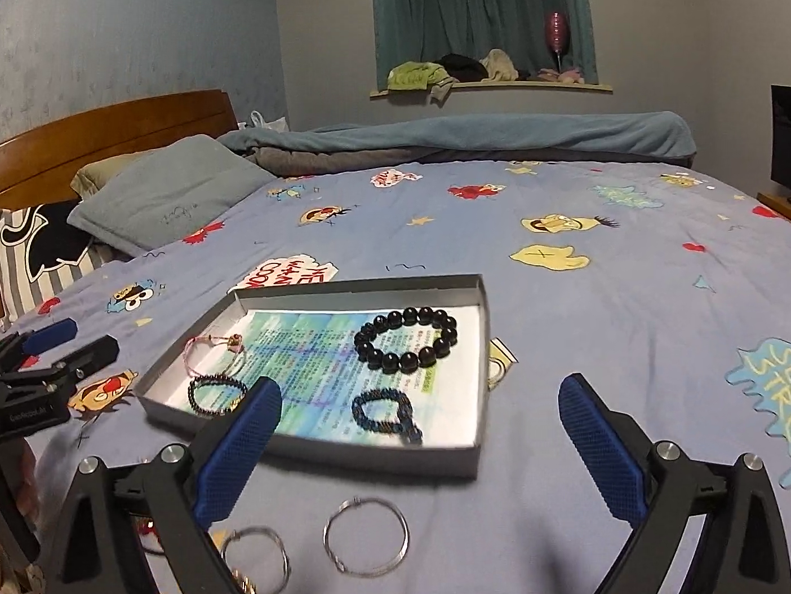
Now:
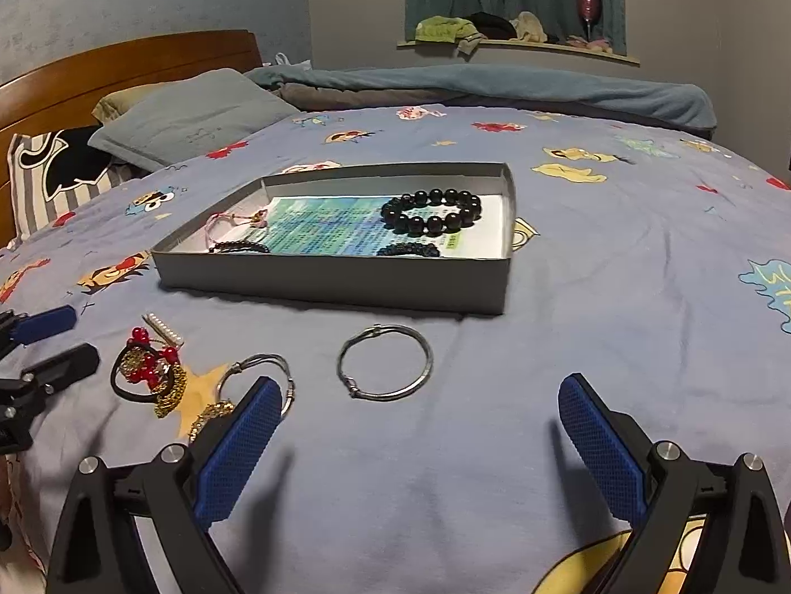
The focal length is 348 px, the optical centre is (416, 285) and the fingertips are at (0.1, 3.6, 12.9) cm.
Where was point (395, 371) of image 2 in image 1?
[377, 545]
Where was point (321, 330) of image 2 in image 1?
[307, 500]
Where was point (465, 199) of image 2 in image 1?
[440, 320]
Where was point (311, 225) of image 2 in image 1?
[286, 353]
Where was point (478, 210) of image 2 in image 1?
[454, 336]
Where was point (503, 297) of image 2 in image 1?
[476, 470]
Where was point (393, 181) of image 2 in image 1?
[367, 297]
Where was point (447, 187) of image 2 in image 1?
[421, 304]
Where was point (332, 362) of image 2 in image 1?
[319, 537]
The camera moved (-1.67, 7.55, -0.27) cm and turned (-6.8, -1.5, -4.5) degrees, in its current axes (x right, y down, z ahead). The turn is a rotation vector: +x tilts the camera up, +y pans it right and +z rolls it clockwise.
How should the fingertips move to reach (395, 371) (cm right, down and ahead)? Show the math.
In image 1: (377, 545)
Lens distortion: too large to triangulate
Depth by eye ≈ 15.9 cm
Right of the camera = (x − centre x) × depth / focal length = (395 − 416) × 15.9 / 348 = -1.0 cm
Down from the camera = (y − centre y) × depth / focal length = (371 − 285) × 15.9 / 348 = 3.9 cm
From the fingertips = (right, down, depth) − fingertips = (-1.0, 3.9, 15.9) − (0.1, 3.6, 12.9) = (-1.1, 0.3, 3.0) cm
Is that point where the fingertips would close? no
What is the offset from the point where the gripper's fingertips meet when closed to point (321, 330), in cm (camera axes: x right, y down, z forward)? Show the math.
In image 1: (307, 500)
Lens distortion: too large to triangulate
Depth by eye ≈ 18.7 cm
Right of the camera = (x − centre x) × depth / focal length = (321 − 416) × 18.7 / 348 = -5.1 cm
Down from the camera = (y − centre y) × depth / focal length = (330 − 285) × 18.7 / 348 = 2.4 cm
From the fingertips = (right, down, depth) − fingertips = (-5.1, 2.4, 18.7) − (0.1, 3.6, 12.9) = (-5.2, -1.2, 5.8) cm
Is that point where the fingertips would close? no
